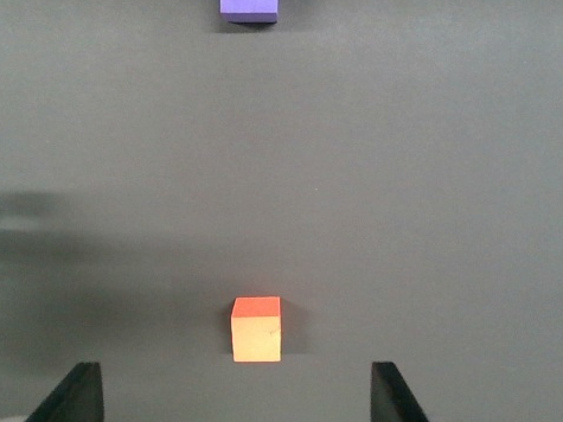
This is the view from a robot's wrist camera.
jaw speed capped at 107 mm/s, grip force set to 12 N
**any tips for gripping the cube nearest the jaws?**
center it, close on opposite sides

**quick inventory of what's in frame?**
orange cube, purple block, two gripper fingers, grey surface

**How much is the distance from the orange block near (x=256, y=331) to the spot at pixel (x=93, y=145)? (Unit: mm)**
317 mm

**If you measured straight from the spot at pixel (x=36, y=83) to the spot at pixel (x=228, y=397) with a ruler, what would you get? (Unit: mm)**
501 mm

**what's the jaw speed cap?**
107 mm/s

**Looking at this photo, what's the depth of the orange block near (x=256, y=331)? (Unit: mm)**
574 mm

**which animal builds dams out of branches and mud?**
the beaver

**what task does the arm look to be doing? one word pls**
picking

